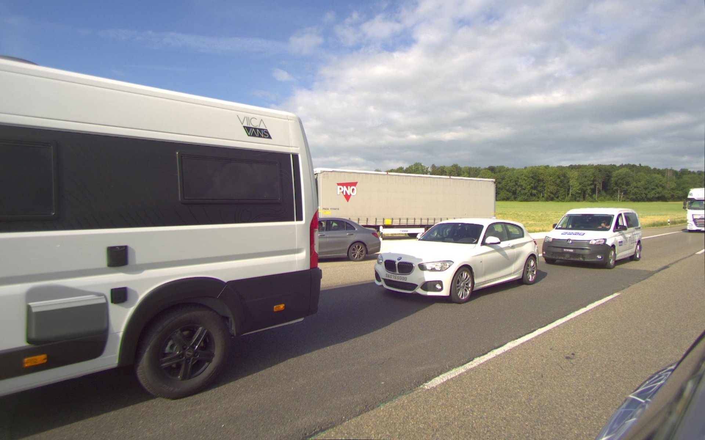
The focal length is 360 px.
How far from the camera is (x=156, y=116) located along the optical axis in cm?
292

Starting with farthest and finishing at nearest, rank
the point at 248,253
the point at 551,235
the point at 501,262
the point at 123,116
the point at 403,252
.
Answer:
the point at 551,235, the point at 501,262, the point at 403,252, the point at 248,253, the point at 123,116

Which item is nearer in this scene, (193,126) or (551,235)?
(193,126)

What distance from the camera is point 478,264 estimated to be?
6469 millimetres

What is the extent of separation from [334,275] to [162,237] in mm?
6224

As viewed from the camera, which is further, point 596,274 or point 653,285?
point 596,274

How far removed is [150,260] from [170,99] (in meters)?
1.27

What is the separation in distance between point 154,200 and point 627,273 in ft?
36.3

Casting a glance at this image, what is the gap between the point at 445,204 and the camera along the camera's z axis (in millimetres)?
24222

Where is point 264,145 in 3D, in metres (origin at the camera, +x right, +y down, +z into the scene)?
(-0.80, -0.65, 3.48)

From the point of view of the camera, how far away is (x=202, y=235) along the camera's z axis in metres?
3.05

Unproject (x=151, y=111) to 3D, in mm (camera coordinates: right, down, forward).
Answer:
(-1555, -797, 2886)

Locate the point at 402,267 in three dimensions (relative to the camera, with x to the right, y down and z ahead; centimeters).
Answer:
(100, 90, 660)

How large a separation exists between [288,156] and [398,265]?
11.1 feet

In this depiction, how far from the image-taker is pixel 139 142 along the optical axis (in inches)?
109

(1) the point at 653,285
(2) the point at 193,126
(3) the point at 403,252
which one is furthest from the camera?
(1) the point at 653,285

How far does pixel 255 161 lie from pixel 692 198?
1724 inches

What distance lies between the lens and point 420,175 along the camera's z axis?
23378 millimetres

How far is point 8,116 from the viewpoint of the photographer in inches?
91.1

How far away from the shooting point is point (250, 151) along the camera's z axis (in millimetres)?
3401

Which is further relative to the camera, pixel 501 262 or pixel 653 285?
pixel 653 285

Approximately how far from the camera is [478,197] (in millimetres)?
25456

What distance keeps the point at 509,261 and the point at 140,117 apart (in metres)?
6.77
